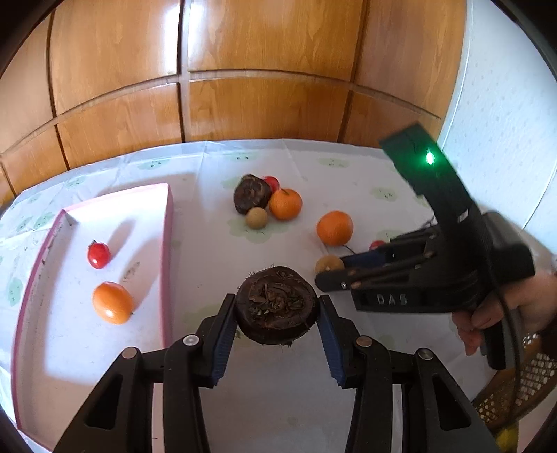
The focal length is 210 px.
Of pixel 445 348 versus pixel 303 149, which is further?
pixel 303 149

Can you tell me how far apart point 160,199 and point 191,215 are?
51 mm

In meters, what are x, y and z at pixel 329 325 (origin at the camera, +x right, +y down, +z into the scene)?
(0.024, 0.037, 0.089)

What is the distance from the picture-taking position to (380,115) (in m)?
0.46

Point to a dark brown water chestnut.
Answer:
(276, 306)

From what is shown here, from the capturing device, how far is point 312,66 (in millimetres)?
351

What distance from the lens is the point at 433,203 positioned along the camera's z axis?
8.8cm

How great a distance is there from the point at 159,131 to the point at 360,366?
1.770 ft

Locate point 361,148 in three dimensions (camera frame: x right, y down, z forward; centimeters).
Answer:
(22.0, -24.5, 49.1)

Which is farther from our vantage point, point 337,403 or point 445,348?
point 445,348

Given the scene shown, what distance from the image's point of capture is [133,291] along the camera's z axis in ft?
0.55

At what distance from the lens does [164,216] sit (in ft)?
0.65

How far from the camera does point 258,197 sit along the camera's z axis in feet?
0.82

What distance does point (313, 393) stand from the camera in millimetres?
130

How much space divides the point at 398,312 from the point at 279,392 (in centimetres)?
10.0

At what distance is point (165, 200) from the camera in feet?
0.71

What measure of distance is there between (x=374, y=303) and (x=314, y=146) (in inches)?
16.48

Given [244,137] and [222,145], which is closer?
[222,145]
